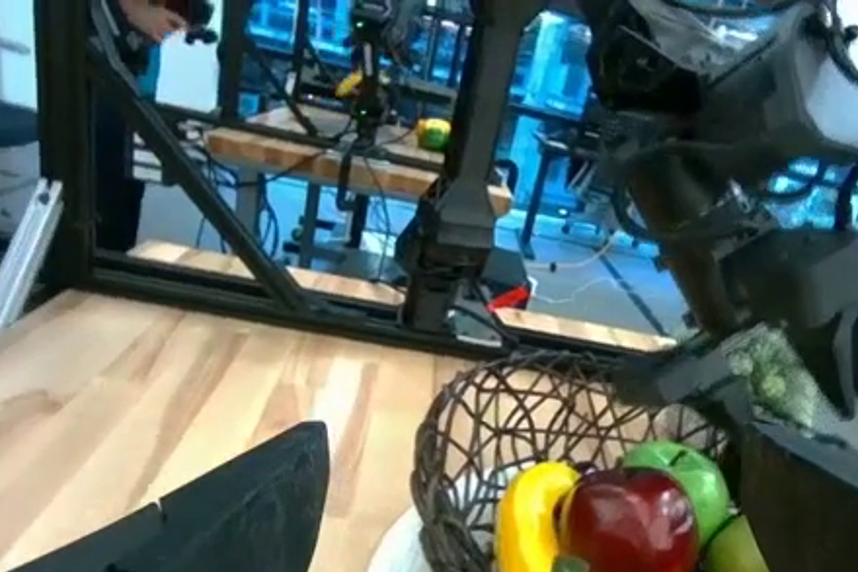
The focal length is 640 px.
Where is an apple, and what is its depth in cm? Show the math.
Location: (628, 514)
Edges: (563, 511), (699, 544)
Span in the image = √((699 - 563)² + (544 - 511)²) = 140 px
True span ≈ 7.7 cm
Depth = focal length × true span / span in the image = 640 × 7.7 / 140 = 35.2 cm
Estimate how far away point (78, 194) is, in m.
0.60
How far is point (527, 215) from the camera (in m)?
4.29
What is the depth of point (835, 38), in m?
0.30
